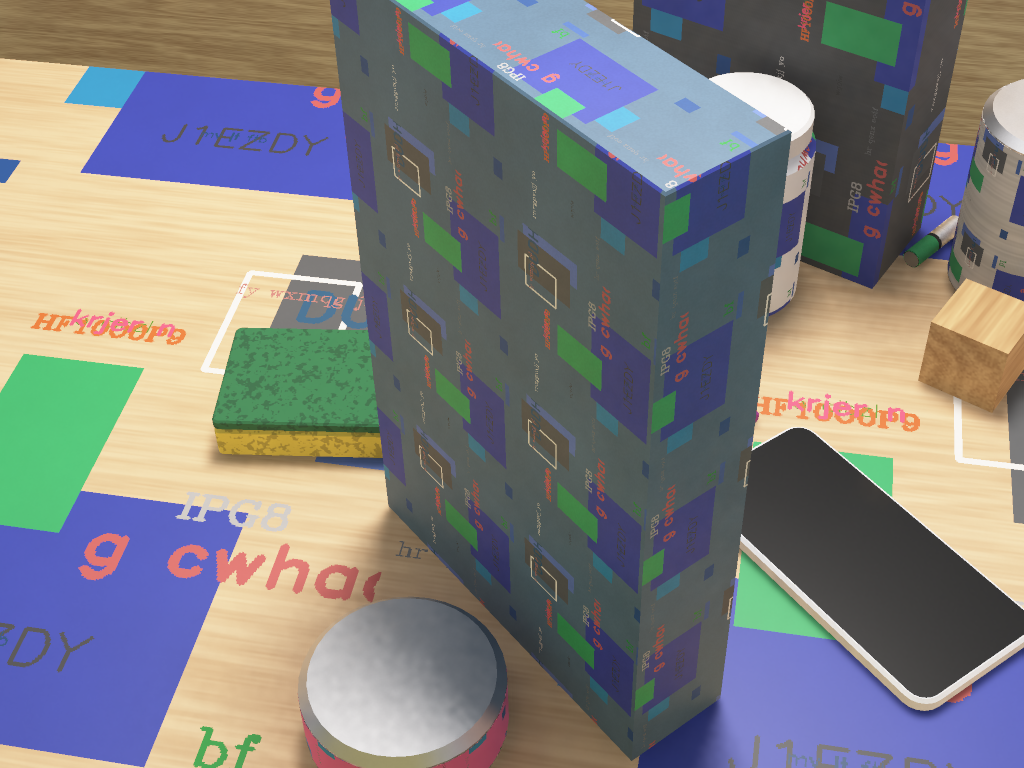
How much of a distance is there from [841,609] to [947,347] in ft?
0.534

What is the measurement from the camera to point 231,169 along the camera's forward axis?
93.2 centimetres

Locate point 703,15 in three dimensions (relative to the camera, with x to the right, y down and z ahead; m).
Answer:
(0.099, -0.190, 0.796)

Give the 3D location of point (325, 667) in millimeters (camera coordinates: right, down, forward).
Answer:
(-76, 115, 627)

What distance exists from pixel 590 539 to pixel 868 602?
0.172 metres

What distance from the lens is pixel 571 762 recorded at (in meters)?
0.633

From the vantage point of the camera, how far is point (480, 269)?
545 mm

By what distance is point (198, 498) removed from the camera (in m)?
0.742

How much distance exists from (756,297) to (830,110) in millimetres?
325

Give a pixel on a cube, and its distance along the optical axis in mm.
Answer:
[975, 346], 753 mm

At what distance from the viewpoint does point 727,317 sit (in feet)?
1.599

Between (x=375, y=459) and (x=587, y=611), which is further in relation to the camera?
(x=375, y=459)

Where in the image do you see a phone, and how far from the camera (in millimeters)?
[873,572], 690 millimeters

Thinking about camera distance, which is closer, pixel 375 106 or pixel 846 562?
pixel 375 106

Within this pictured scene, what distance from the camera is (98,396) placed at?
2.604 feet

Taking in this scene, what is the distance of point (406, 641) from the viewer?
2.086 feet

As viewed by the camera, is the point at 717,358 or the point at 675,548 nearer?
the point at 717,358

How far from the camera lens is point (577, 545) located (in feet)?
1.908

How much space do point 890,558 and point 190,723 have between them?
316 millimetres
